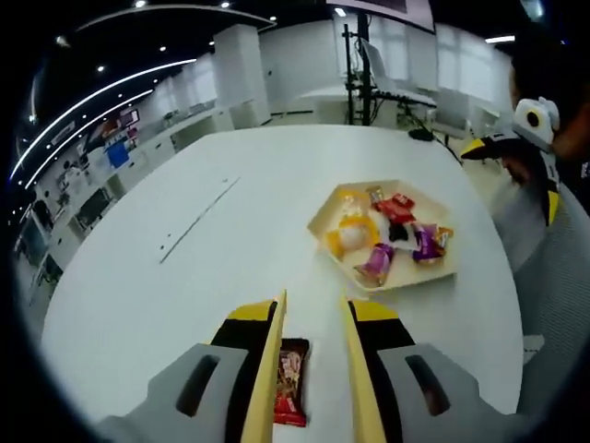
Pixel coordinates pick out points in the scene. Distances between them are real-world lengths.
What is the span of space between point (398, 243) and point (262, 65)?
5229mm

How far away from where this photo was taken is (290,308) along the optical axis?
0.204 m

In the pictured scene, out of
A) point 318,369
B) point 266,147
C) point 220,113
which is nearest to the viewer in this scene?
point 318,369

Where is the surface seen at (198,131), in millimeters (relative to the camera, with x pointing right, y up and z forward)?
(-1749, 1375, 2491)

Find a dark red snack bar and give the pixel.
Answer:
(291,394)

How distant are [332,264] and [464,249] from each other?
0.683ft

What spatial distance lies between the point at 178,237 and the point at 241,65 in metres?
4.252

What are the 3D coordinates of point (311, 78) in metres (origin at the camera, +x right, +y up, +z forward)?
(0.036, 3.165, 3.596)

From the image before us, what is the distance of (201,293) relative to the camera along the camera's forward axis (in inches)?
8.84

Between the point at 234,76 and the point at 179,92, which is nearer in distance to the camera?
the point at 234,76

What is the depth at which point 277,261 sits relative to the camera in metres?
0.258

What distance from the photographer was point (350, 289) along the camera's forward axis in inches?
8.47

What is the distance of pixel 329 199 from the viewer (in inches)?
11.72

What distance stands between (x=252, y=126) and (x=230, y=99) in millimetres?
900

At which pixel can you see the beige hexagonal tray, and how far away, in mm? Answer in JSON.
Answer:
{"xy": [321, 219], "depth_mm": 277}

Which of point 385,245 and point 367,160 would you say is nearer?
point 385,245

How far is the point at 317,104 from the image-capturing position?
1.974 meters

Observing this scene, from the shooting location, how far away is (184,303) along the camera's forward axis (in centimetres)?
21.2

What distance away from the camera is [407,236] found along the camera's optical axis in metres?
0.230
